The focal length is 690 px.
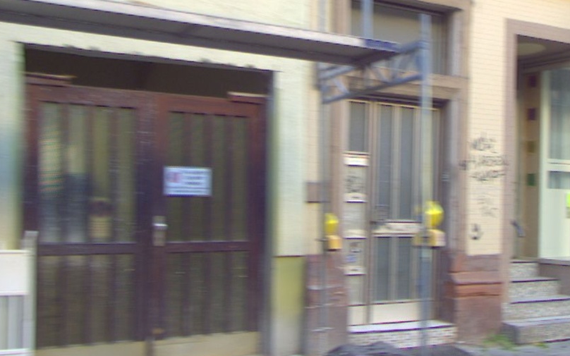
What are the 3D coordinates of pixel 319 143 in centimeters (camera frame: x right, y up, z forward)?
(34, 32, 662)

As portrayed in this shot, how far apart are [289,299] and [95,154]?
217 centimetres

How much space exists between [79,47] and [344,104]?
266cm

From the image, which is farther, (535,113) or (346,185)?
(535,113)

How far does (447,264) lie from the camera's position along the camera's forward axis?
7266 mm

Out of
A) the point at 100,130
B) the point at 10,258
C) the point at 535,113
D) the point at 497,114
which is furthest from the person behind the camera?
the point at 535,113

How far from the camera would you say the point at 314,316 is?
631 centimetres

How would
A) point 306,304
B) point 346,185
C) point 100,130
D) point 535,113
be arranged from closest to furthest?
1. point 100,130
2. point 306,304
3. point 346,185
4. point 535,113

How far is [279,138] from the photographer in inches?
253

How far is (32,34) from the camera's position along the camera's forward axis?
5.48 m

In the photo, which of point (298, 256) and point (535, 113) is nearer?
point (298, 256)

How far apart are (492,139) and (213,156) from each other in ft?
10.0

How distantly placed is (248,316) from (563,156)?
493cm

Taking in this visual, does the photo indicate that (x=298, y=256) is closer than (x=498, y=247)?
Yes

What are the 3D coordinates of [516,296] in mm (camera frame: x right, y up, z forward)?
(2662, -1313, 7904)

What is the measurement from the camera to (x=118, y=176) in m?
5.97

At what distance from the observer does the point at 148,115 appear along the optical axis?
6.05m

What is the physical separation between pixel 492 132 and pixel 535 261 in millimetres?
2029

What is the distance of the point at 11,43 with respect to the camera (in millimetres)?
5508

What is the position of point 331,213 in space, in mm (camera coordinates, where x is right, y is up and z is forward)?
(445, -332, 6636)

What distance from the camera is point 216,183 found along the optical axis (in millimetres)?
7657

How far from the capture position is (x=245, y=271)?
648 cm

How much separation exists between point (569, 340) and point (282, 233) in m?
3.46
